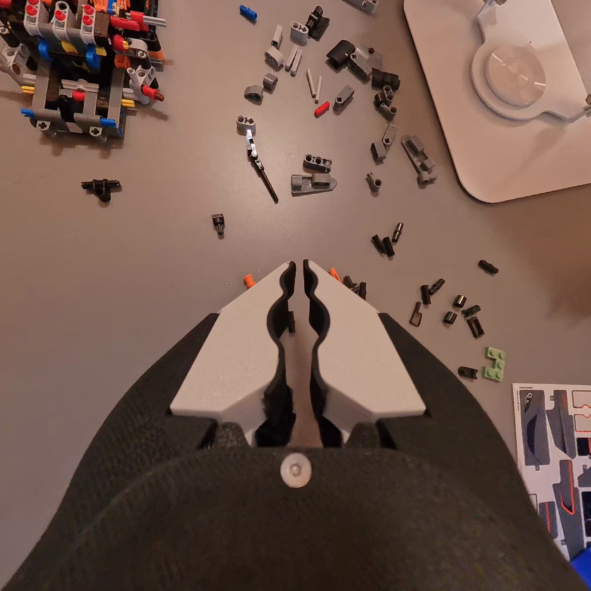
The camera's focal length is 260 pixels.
As for the point at (193, 67) and the point at (170, 400), the farther away is the point at (193, 67).
In this photo, of the point at (257, 565) and the point at (22, 77), the more distant one is the point at (22, 77).
The camera is separated from the point at (230, 73) by 21.6 cm.
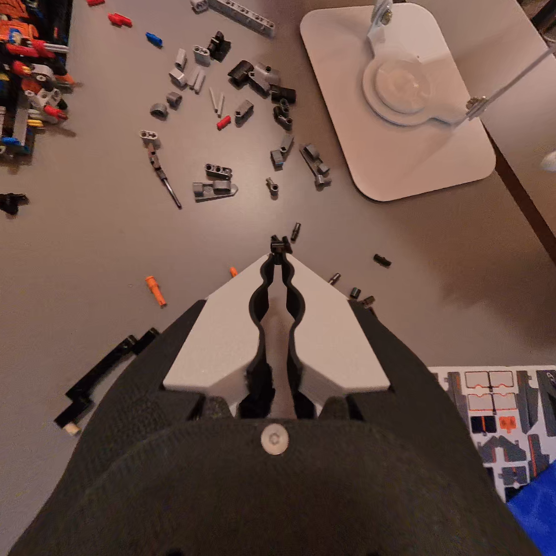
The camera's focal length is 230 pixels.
As for the point at (131, 237) and the point at (405, 221), the farther away is the point at (405, 221).
In this photo, of the point at (463, 208) and the point at (28, 485), the more distant one is the point at (463, 208).
The camera is separated from the point at (260, 243) by 20.6 cm.
